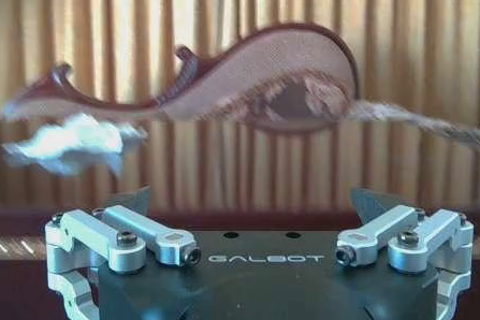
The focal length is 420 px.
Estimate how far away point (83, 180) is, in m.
0.398
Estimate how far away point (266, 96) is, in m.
1.658
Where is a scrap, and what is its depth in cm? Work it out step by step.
Location: (66, 144)
Edge pixels: (3, 148), (141, 142)
Size in the image = √((141 - 3)² + (148 - 142)²) = 138 px
True size ≈ 17.1 cm
Depth = focal length × true size / size in the image = 420 × 17.1 / 138 = 52.0 cm
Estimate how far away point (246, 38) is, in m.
1.933
